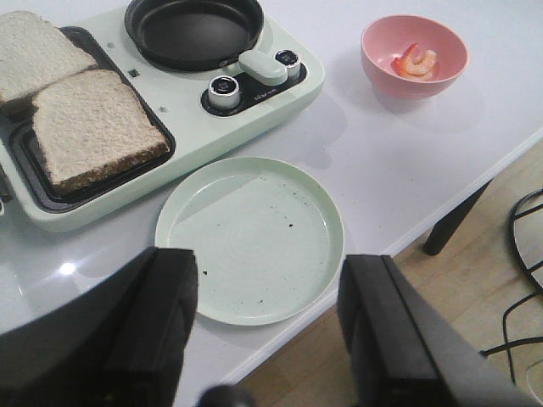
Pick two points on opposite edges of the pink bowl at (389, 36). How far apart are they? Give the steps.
True size ≈ 13.6 cm
Edge pixels: (361, 57), (468, 57)
Apparent size = 468 - 361 = 107 px
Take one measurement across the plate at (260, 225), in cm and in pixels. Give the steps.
True size ≈ 18.0 cm
Edge pixels: (208, 165), (300, 311)
Apparent size = sqrt((300 - 208)^2 + (311 - 165)^2) = 173 px
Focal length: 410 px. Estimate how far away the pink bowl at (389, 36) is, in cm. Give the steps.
Depth = focal length * true size / apparent size = 410 * 13.6 / 107 = 52.1 cm
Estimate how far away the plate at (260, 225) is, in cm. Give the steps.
Depth = focal length * true size / apparent size = 410 * 18.0 / 173 = 42.7 cm
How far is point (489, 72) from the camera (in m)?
0.594
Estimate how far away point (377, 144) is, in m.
0.510
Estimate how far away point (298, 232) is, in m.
0.430
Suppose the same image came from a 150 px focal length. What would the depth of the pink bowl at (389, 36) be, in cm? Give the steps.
Depth = focal length * true size / apparent size = 150 * 13.6 / 107 = 19.1 cm
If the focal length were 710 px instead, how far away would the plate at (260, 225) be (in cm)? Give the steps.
Depth = focal length * true size / apparent size = 710 * 18.0 / 173 = 73.9 cm
